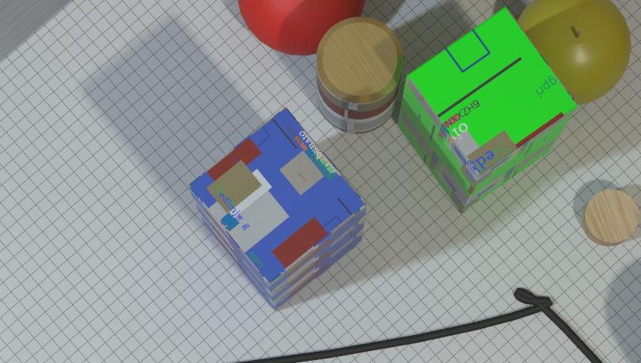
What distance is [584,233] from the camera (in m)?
1.647

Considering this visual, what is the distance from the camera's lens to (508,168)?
1554 mm

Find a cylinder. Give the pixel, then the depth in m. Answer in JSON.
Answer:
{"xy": [610, 217], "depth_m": 1.625}

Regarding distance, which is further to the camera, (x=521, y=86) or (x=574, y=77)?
(x=574, y=77)

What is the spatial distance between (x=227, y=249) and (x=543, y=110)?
0.804ft

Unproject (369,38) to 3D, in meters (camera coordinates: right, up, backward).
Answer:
(0.029, 0.086, -1.527)

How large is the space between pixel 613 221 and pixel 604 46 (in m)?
0.114

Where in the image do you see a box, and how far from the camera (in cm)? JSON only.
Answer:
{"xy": [280, 209], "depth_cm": 144.1}

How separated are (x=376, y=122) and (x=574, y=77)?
0.130 m

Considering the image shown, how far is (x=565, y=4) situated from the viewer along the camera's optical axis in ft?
5.250

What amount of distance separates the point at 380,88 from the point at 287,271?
0.142 m

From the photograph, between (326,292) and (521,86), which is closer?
(521,86)

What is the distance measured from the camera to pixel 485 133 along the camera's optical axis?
57.54 inches

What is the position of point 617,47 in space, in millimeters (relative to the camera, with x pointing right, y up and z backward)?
(187, 85, -1600)

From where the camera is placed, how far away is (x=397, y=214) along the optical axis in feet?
5.409

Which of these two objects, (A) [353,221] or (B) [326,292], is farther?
(B) [326,292]

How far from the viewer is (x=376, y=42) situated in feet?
5.010

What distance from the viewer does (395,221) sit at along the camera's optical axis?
1.648m

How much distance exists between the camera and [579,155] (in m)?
1.653
